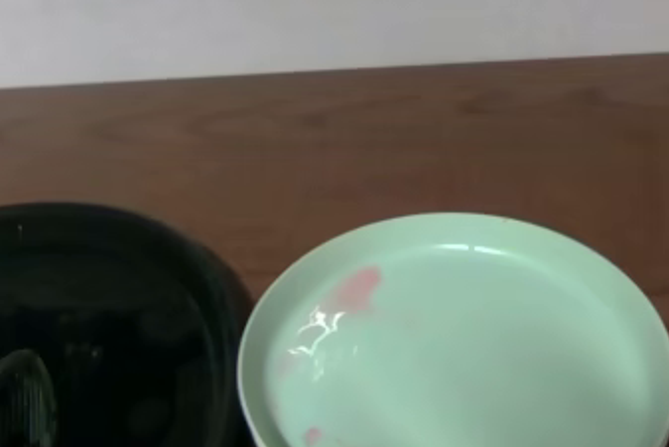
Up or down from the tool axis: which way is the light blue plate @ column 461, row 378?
Down

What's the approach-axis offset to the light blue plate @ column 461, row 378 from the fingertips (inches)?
5.9 inches

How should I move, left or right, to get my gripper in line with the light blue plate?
Right

